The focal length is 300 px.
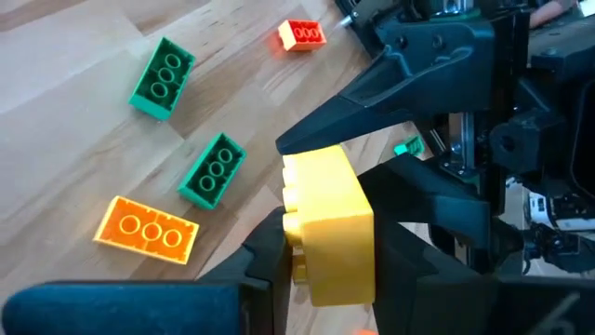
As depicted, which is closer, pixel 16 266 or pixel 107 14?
pixel 16 266

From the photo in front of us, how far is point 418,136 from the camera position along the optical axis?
21.74 inches

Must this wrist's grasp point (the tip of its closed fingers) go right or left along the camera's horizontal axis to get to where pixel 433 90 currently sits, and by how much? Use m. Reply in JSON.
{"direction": "right", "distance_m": 0.043}

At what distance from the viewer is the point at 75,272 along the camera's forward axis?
0.684ft

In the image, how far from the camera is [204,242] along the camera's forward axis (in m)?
0.272

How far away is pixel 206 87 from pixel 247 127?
0.059m

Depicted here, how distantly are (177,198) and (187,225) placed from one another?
35 millimetres

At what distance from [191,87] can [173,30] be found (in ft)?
0.201

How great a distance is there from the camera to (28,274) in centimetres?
19.3

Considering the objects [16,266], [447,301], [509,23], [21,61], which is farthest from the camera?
[21,61]

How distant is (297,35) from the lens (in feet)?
1.269

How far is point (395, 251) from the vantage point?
0.074m

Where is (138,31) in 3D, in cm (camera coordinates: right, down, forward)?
(-14.8, -12.8, 27.5)

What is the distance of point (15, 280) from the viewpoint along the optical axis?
189 mm

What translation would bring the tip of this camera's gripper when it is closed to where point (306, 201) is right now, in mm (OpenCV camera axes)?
(-8, -10, -19)

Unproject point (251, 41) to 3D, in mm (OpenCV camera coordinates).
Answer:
(-58, -156, 364)

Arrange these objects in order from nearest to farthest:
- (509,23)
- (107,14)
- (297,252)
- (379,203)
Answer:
1. (297,252)
2. (509,23)
3. (379,203)
4. (107,14)

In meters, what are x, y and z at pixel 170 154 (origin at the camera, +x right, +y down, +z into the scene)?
(-0.116, -0.014, 0.270)

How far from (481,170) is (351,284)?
0.291 feet

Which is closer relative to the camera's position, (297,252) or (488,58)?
(297,252)

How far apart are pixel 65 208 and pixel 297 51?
324mm

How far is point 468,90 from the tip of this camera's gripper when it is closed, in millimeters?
76

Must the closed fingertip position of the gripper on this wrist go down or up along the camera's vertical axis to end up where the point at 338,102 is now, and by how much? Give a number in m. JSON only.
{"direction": "up", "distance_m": 0.048}

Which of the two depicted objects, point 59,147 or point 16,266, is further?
point 59,147

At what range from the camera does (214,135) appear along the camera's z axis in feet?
0.994

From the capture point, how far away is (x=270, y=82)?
0.368 meters

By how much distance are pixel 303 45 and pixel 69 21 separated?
0.252 m
